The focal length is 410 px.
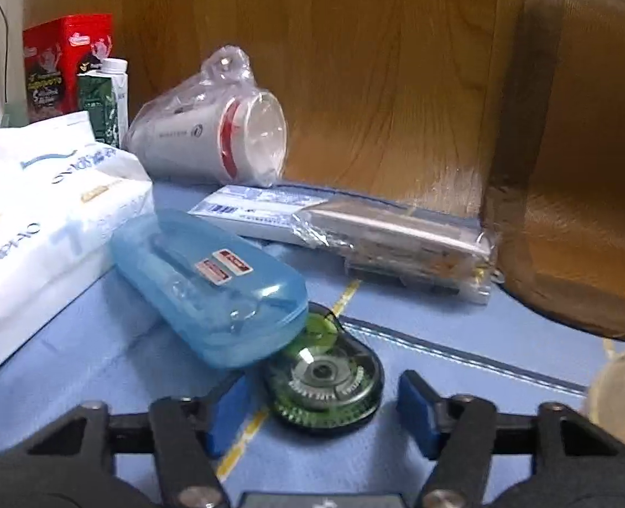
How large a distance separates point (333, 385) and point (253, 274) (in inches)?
2.15

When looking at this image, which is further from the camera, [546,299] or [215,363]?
[546,299]

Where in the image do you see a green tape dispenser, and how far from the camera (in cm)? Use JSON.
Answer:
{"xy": [324, 380], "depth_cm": 14.9}

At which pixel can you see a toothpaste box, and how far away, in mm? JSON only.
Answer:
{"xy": [249, 211], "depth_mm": 285}

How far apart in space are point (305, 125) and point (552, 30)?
0.866 feet

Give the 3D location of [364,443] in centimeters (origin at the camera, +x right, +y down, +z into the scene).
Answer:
(1.9, 7.1, 14.2)

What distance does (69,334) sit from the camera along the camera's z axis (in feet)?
0.607

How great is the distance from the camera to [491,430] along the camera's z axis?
0.077 m

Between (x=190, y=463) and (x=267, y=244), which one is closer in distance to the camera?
(x=190, y=463)

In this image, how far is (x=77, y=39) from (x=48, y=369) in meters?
0.366

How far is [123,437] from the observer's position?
0.258ft

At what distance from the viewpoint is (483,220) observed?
323 mm

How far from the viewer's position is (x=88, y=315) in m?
0.199

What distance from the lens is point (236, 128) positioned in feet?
1.101

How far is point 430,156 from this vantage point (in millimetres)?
374

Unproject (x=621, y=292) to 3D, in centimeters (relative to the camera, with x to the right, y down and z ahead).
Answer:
(21.3, 2.3, 22.3)

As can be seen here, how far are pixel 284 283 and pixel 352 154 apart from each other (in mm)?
264

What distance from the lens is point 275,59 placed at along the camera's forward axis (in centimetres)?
40.0

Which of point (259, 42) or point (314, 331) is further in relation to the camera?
point (259, 42)
